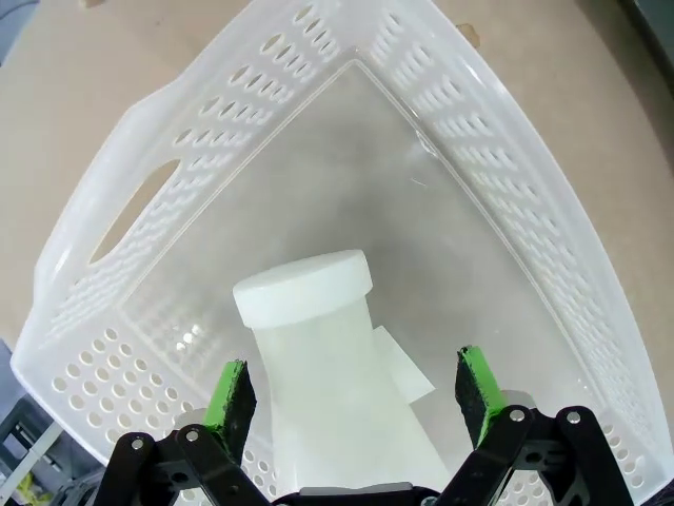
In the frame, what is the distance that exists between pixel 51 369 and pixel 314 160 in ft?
0.507

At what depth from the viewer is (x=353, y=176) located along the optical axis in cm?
15.7

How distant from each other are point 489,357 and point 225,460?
145 mm

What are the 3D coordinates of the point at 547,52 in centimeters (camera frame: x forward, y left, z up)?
(13.1, -9.1, 8.9)

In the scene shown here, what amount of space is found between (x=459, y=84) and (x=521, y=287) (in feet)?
0.387

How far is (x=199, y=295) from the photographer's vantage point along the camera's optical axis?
182 millimetres

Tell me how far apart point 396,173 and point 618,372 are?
0.131 m

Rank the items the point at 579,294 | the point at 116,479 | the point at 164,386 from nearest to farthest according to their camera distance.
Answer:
the point at 116,479 < the point at 579,294 < the point at 164,386

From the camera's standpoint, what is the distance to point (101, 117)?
15.4 cm

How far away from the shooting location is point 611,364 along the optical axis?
0.130 metres

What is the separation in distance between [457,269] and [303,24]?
12.2 cm

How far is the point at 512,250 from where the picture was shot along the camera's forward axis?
0.162m

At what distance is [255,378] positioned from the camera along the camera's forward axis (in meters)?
0.196

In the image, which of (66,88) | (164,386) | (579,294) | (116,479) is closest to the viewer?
(116,479)

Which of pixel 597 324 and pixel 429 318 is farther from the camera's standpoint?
pixel 429 318

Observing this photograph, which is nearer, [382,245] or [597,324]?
[597,324]

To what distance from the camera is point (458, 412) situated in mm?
197

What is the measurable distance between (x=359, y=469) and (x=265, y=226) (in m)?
0.110

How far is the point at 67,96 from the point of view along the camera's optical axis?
0.150 m

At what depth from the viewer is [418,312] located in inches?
6.94

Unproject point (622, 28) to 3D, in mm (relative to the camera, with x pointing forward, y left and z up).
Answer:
(120, -137, 110)

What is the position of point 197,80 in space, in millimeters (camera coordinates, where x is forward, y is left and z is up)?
(79, 33, 42)

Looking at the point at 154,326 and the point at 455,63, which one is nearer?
the point at 455,63
